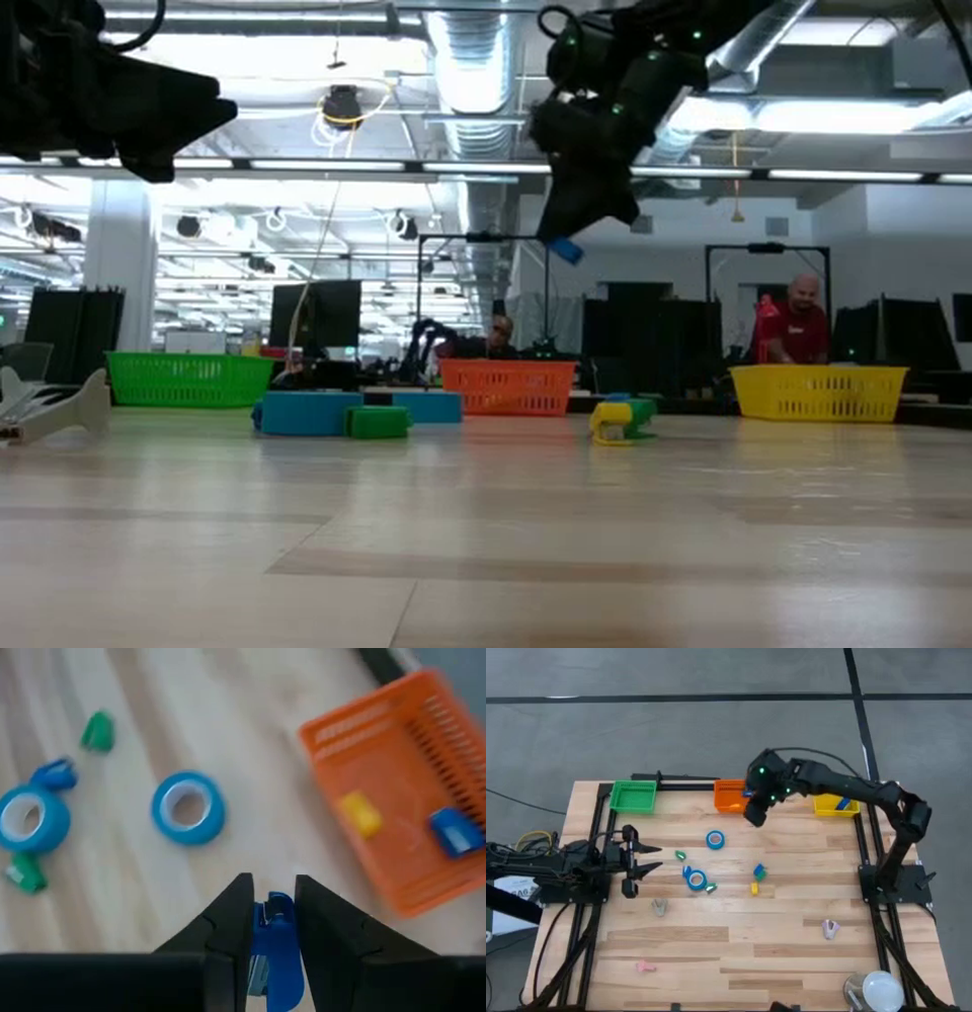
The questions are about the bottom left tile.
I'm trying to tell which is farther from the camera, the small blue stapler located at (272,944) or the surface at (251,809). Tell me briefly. The surface at (251,809), by depth.
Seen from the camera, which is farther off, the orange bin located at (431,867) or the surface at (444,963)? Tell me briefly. the orange bin located at (431,867)
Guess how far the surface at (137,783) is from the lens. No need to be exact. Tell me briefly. 12 in.
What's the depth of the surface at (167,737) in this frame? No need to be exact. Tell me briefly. Depth: 13 in.
